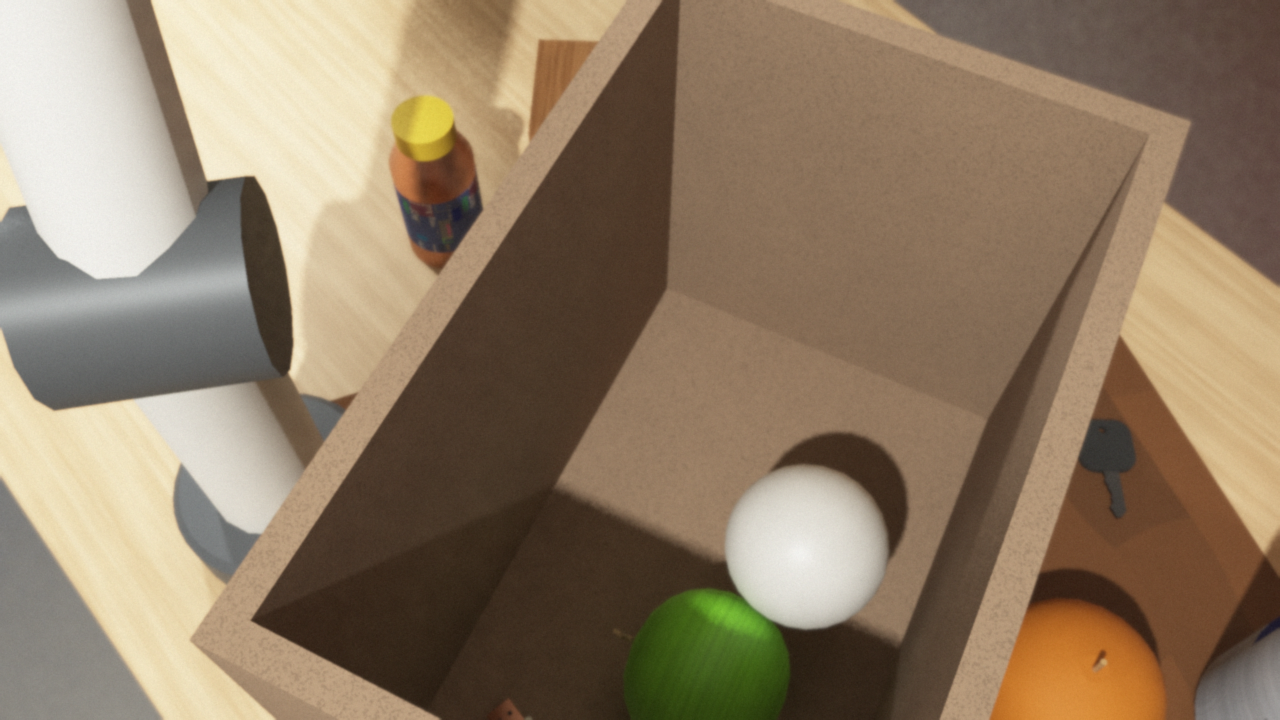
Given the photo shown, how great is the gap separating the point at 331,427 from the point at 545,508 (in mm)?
107

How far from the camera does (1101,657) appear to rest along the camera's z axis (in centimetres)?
47.4

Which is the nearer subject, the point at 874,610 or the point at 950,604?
the point at 950,604

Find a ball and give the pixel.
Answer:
(807, 546)

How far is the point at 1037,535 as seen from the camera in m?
0.34

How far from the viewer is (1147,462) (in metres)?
0.59

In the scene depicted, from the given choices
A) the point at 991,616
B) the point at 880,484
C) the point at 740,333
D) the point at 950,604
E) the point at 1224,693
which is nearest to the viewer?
the point at 991,616

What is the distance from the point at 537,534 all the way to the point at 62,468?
238mm

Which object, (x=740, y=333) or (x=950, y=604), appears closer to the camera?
(x=950, y=604)

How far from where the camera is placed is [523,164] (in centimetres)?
40.5

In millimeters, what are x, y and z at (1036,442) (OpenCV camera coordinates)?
(119, 25, 361)

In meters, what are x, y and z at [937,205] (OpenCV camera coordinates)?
(0.121, -0.063, 0.491)

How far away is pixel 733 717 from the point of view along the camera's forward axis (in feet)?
1.53

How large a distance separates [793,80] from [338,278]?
291mm

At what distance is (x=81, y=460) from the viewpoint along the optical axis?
594 millimetres

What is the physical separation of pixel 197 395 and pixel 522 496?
158 millimetres

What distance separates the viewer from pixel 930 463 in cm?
58.9

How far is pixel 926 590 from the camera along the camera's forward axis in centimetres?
53.0
